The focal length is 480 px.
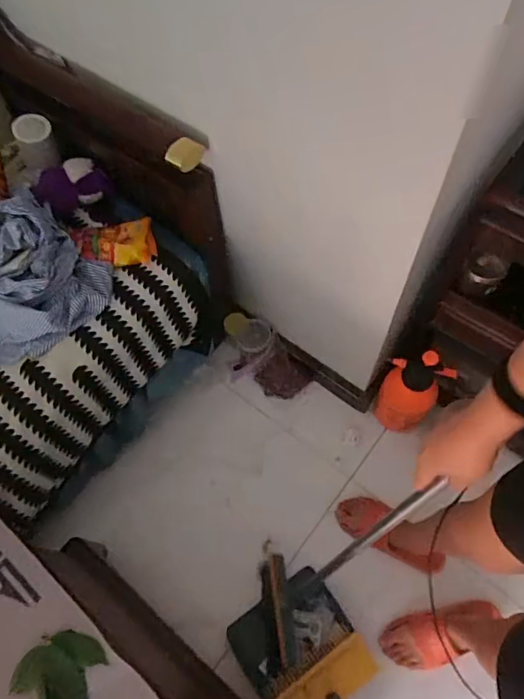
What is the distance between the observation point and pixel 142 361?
1084 millimetres

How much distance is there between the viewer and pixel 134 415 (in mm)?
1285

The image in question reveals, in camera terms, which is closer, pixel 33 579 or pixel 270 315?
pixel 33 579

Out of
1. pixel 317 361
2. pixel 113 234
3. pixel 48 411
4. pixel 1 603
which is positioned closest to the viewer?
pixel 1 603

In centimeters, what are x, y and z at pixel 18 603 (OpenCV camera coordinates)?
(-35.9, 37.5, 70.3)

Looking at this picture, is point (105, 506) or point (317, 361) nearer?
point (105, 506)

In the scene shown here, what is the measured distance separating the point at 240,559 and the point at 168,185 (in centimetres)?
93.5

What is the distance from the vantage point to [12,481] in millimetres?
948

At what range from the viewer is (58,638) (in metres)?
0.666

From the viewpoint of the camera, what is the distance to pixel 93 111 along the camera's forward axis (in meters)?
0.956

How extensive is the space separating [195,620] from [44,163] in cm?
113.6

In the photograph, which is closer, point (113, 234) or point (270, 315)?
point (113, 234)

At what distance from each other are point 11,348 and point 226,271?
0.521 metres

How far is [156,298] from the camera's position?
3.422 feet

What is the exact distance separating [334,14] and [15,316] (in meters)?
0.762

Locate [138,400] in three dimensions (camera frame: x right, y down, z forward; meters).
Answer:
(-0.333, 0.139, 1.289)

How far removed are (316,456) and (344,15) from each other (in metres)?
0.977

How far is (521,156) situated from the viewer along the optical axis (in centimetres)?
89.6

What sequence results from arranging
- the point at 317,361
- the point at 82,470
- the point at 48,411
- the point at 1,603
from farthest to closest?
the point at 317,361 > the point at 82,470 > the point at 48,411 > the point at 1,603

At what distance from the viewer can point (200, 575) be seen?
1.200 m

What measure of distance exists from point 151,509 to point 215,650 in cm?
36.3

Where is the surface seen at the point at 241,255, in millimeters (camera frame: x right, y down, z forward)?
(-51, -233, 1185)

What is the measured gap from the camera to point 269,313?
51.24 inches
